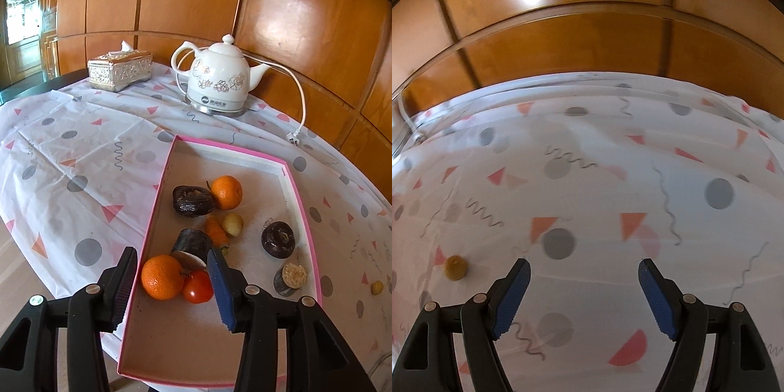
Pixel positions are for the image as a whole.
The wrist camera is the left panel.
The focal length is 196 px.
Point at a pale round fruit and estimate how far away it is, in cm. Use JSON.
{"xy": [232, 224], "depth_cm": 19.7}
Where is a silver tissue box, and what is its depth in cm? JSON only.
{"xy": [119, 70], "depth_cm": 42.4}
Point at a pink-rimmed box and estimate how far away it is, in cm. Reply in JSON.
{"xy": [295, 200], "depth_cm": 23.3}
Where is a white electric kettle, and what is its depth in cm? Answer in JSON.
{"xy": [217, 81], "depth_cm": 34.9}
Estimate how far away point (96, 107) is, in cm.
38.9
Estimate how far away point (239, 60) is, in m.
0.328
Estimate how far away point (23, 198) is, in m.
0.223
